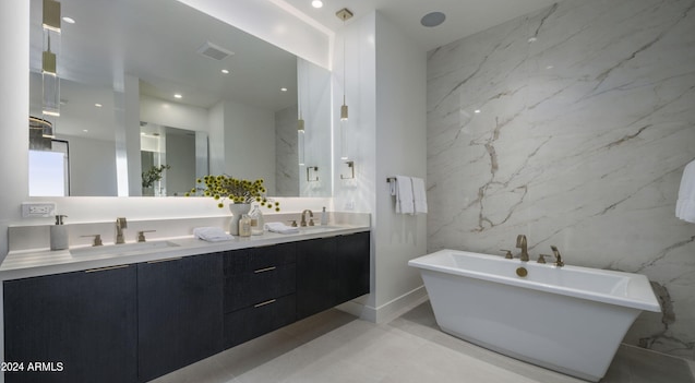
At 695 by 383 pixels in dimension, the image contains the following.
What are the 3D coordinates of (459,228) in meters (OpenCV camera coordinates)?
(1.24, 0.41, 3.10)

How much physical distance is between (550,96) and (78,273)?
3483 mm

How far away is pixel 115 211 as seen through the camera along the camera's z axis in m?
1.74

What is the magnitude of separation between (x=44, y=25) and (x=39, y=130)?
1.77 feet

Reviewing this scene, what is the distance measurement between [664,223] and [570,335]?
3.93ft

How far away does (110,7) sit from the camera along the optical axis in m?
1.74

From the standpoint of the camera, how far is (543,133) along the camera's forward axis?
2582mm

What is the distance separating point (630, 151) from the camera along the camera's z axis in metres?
2.20

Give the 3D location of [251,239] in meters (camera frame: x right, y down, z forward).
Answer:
(-0.62, 0.31, 1.81)

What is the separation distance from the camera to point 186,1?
2016 mm

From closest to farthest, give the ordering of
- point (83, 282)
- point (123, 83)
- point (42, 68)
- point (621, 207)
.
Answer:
point (83, 282), point (42, 68), point (123, 83), point (621, 207)

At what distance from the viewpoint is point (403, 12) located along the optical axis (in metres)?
2.62

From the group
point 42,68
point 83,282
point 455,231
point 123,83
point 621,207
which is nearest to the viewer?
point 83,282

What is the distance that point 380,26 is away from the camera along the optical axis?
264 cm

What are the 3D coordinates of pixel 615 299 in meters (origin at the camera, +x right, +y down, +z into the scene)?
(1.52, 0.61, 1.59)

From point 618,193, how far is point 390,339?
7.11ft

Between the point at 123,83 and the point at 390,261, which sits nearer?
the point at 123,83

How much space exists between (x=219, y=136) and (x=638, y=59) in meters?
3.34

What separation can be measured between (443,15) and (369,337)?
299cm

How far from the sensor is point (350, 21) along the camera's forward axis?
2.76 meters

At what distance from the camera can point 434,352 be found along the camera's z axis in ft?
6.82

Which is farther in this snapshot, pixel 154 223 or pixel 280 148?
pixel 280 148

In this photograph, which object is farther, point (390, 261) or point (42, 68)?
point (390, 261)
